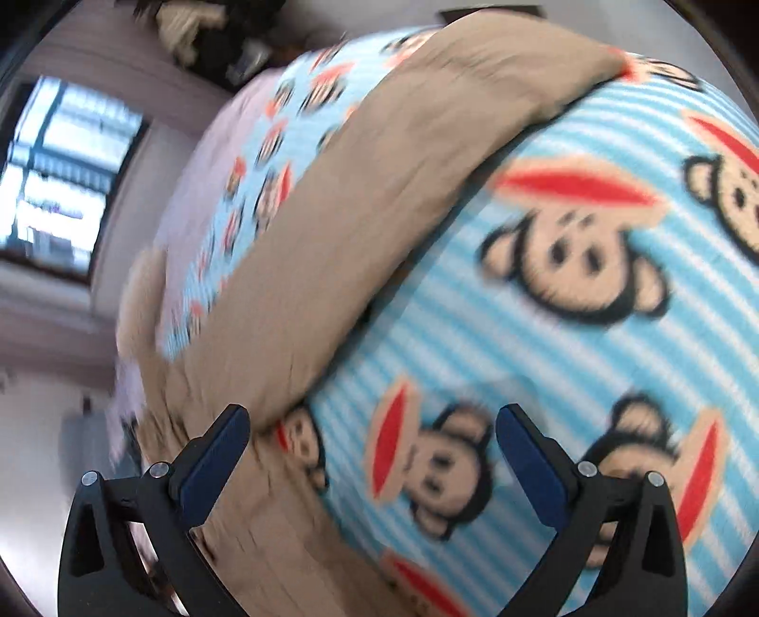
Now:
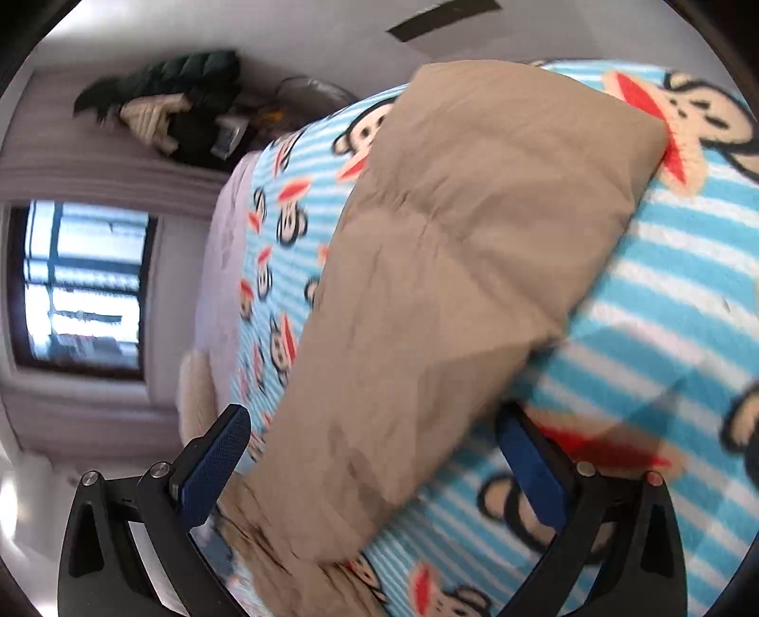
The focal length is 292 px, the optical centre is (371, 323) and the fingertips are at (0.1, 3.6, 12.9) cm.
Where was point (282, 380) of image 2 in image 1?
[259, 231]
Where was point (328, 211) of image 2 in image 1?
[363, 85]
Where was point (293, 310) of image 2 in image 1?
[298, 161]
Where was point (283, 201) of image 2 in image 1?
[318, 82]
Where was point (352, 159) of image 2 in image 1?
[398, 55]
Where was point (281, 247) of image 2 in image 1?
[300, 118]
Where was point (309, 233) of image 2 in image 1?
[340, 100]
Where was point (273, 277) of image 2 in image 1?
[282, 143]
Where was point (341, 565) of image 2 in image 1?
[277, 432]
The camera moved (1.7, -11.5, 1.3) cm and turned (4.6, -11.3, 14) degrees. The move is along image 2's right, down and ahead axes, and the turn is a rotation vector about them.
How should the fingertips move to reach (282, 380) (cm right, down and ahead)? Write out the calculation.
Same point in image 1: (259, 231)
Lens distortion: too large to triangulate
Depth ≈ 30.7 cm
Right of the camera ≈ -9.9 cm
Down from the camera ≈ 6.3 cm
From the fingertips = (right, down, depth) - fingertips = (-9.9, 6.3, 30.7) - (0.1, 3.6, 12.9) = (-10.0, 2.7, 17.8) cm
Would the fingertips close on that exact spot? no
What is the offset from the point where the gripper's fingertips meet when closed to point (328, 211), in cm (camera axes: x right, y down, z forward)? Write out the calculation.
Same point in image 1: (363, 85)
Lens distortion: too large to triangulate
Depth ≈ 21.2 cm
Right of the camera ≈ -3.4 cm
Down from the camera ≈ -8.7 cm
From the fingertips = (right, down, depth) - fingertips = (-3.4, -8.7, 21.2) - (0.1, 3.6, 12.9) = (-3.5, -12.3, 8.3) cm
Would the fingertips close on that exact spot? no
